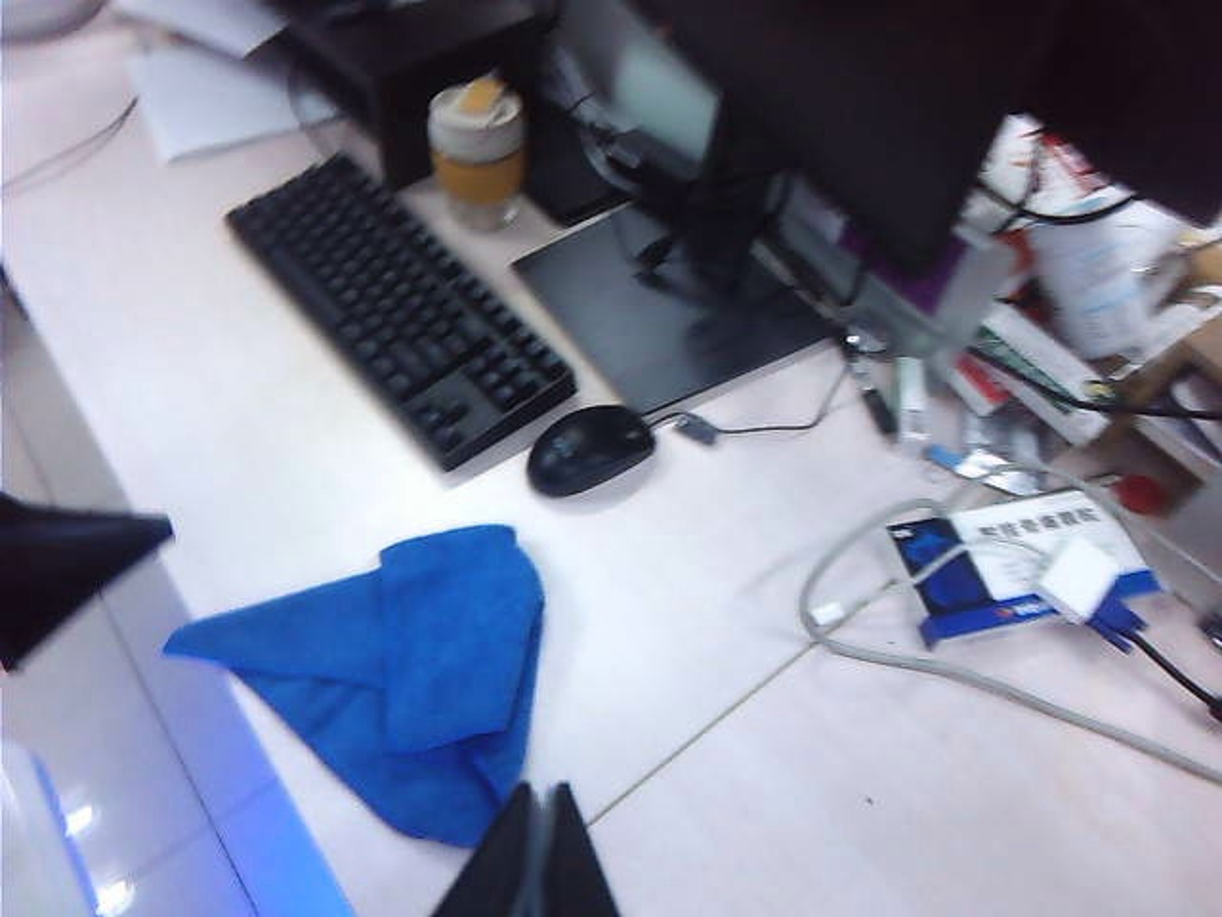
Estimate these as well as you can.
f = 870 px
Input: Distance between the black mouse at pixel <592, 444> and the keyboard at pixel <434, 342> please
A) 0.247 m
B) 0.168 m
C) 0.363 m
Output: B
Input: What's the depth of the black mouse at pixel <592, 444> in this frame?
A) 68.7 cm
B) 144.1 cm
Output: A
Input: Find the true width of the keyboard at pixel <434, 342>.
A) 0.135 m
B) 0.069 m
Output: A
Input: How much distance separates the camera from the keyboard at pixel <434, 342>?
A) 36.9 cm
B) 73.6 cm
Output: B
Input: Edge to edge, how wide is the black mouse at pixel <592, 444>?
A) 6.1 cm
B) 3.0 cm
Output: A
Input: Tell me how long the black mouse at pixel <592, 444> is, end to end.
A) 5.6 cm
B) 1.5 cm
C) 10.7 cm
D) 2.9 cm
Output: C
